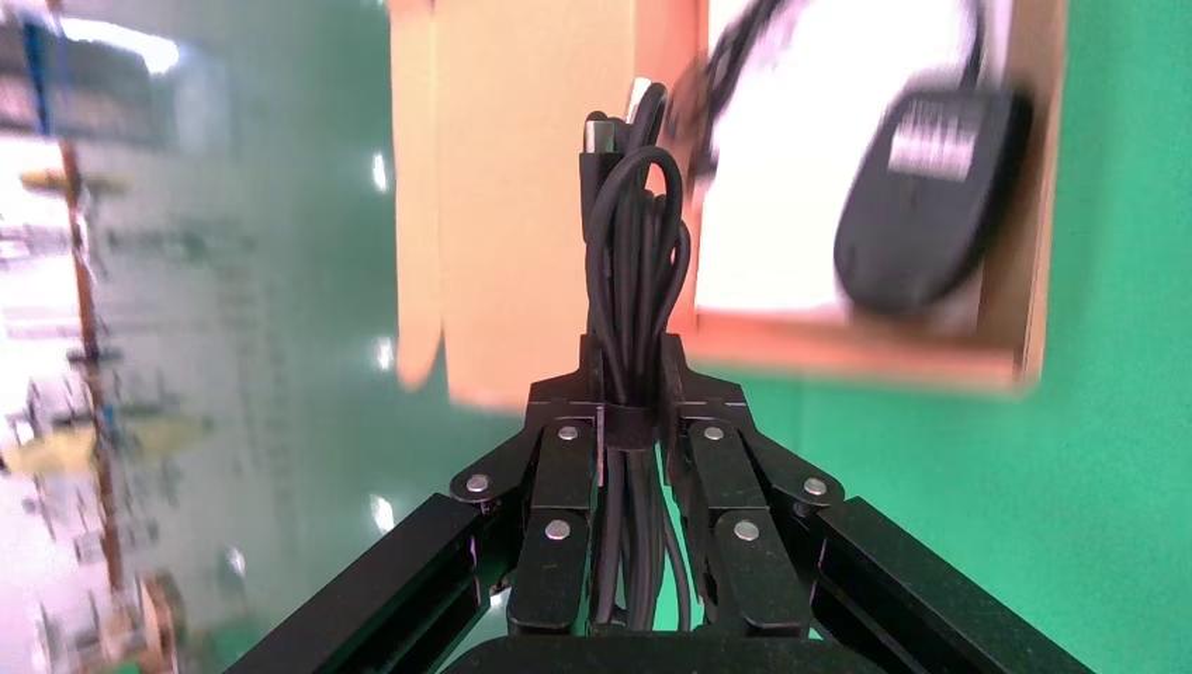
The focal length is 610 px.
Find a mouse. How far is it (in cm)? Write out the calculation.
Pixel: (921, 197)
Opposite edges: (885, 315), (973, 81)
Apparent span = sqrt((973 - 885)^2 + (315 - 81)^2) = 250 px
True span ≈ 9.5 cm
Distance from the camera = focal length * true span / apparent span = 610 * 9.5 / 250 = 23.2 cm
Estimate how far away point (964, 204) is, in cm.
23.3
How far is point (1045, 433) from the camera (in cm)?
24.3
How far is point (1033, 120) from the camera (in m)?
0.228
